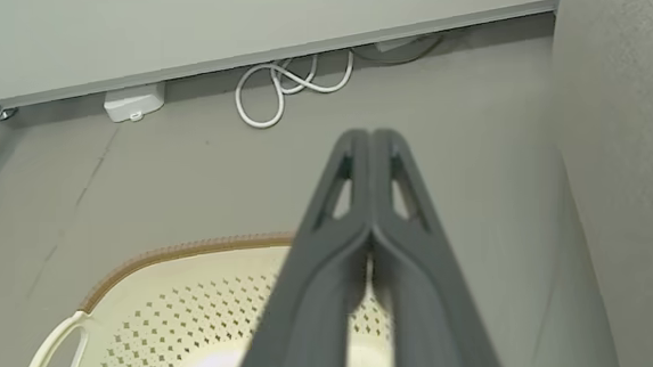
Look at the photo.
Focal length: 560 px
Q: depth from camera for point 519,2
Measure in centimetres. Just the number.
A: 76.1
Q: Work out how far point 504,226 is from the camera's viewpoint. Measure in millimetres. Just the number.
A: 633
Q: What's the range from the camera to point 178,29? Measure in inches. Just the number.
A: 32.6
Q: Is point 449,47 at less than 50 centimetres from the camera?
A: no
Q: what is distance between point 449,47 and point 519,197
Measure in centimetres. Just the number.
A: 32.3
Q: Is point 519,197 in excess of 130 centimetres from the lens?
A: no
